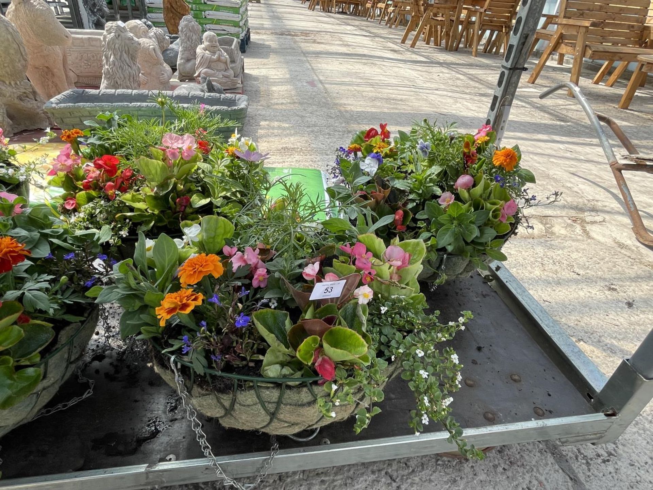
Estimate the distance between the camera and the metal hanging chain located at (74, 399). 76.2 centimeters
What depth does the camera see the stone animal sculpture located at (119, 59) at? 207.2 centimeters
How far away from the viewer does the coconut fibre basket liner located at (261, 398) sit? 64.5 centimeters
i need the depth for the stone buddha statue located at (214, 63) 277.3 centimeters
Quick check: how far is the stone buddha statue located at (214, 63) from point (634, 327)? 244.7 centimeters
